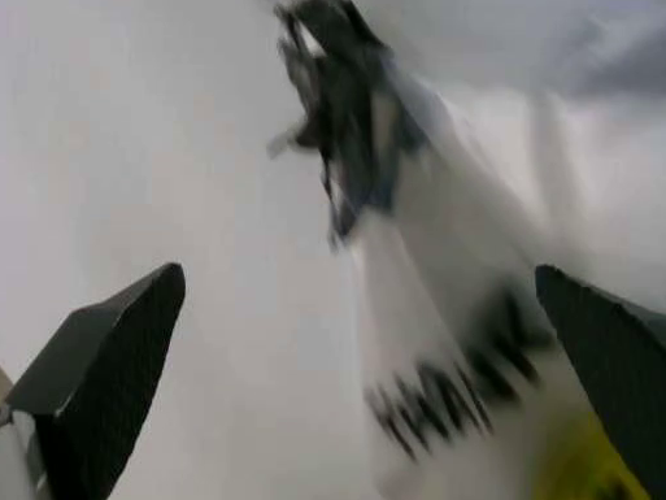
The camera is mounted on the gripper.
camera range to the point at 443,383: 0.237 meters
the point at 255,122 observed depth: 0.282 meters
range to the point at 468,365: 0.230 meters
excess range of the point at 96,173 relative to the point at 582,361: 0.283 meters
3D distance between the point at 443,383 and the point at 468,365: 0.016 meters
range to the point at 578,108: 0.157 meters
the point at 390,212 z-depth: 0.225 meters
